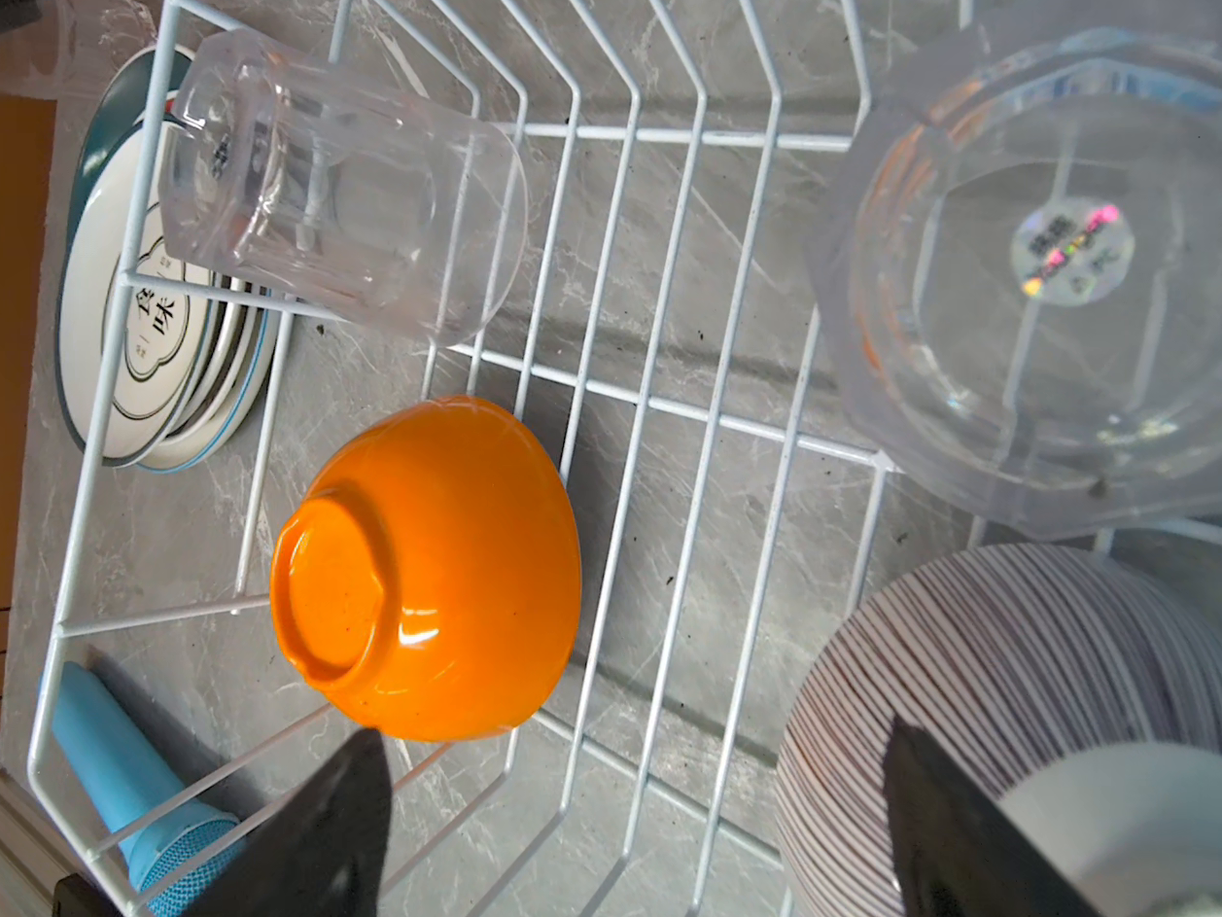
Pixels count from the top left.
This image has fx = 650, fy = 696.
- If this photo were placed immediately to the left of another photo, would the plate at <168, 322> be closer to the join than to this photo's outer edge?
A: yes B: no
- B
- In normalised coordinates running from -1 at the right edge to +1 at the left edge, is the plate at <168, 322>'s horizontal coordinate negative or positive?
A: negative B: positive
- B
